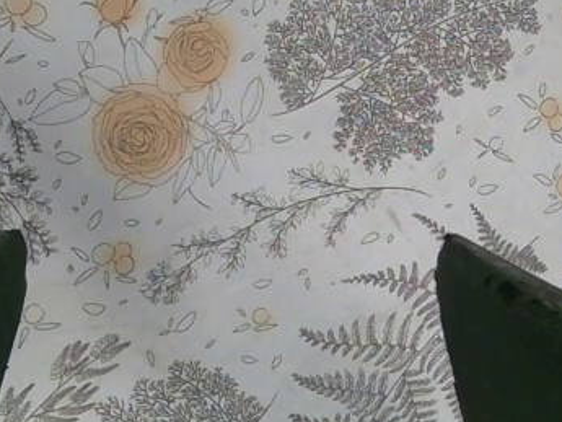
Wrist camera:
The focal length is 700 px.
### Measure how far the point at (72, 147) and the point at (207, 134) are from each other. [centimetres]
~5.6 centimetres

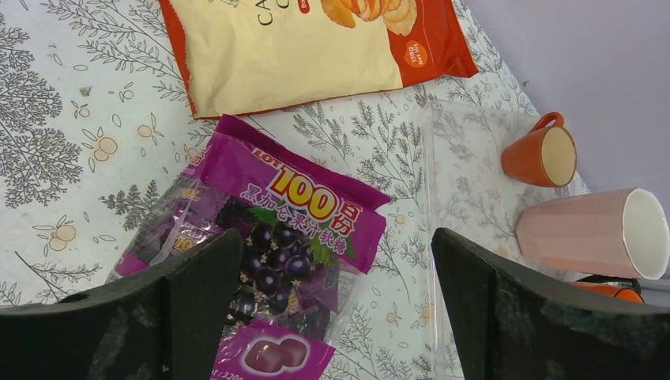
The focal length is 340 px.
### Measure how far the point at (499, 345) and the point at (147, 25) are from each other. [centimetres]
~28.2 centimetres

